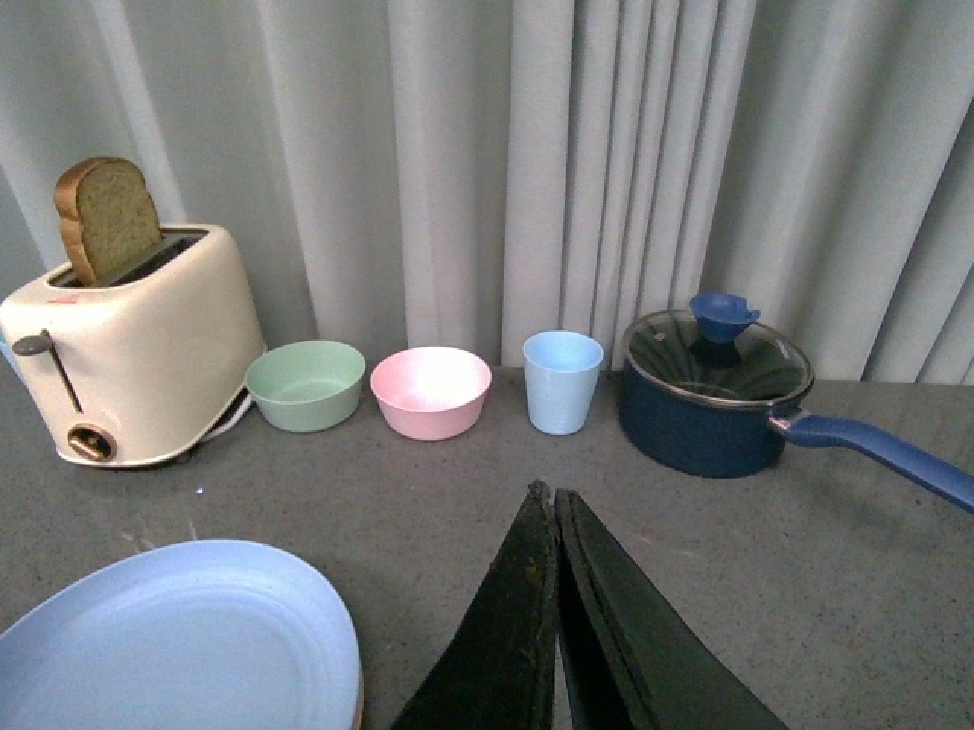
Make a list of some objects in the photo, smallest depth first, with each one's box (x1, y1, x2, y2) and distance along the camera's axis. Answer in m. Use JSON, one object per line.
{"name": "white plate", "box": [0, 540, 362, 730], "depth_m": 0.385}
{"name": "cream toaster", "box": [0, 225, 266, 468], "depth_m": 0.482}
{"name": "dark blue saucepan", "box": [619, 294, 974, 513], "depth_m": 0.500}
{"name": "bread slice", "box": [55, 157, 161, 286], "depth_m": 0.520}
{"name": "blue cup", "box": [522, 330, 604, 435], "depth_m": 0.609}
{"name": "pink bowl", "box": [370, 347, 492, 441], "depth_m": 0.632}
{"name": "green bowl", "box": [245, 341, 365, 432], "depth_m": 0.645}

